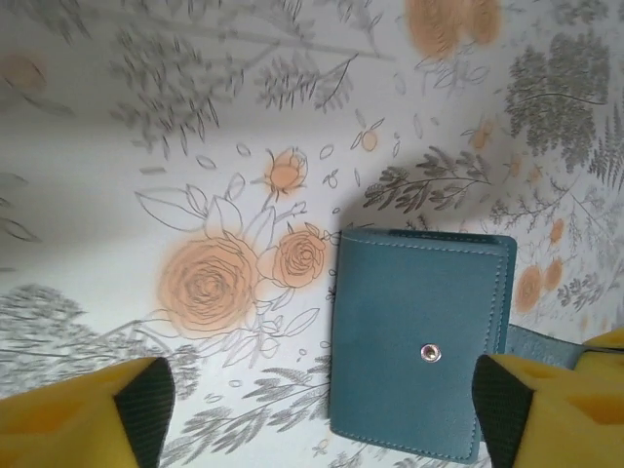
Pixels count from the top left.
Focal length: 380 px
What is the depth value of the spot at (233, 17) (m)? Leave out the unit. 0.137
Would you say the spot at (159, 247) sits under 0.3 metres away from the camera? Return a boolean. true
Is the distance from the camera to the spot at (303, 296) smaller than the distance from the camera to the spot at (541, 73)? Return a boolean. true
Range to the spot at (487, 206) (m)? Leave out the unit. 0.249
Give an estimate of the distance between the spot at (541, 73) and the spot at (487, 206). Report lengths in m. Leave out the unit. 0.101
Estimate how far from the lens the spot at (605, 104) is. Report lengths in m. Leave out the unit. 0.323
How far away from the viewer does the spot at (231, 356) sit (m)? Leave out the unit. 0.161
